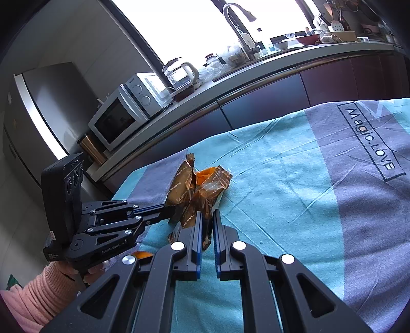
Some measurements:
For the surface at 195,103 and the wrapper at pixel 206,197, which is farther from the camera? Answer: the surface at 195,103
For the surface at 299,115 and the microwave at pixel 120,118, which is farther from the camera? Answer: the microwave at pixel 120,118
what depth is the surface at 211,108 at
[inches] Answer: ~20.3 in
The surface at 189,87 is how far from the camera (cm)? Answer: ~68.1 cm
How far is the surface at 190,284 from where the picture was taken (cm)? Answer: ~13.2 cm
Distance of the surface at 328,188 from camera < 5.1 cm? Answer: no
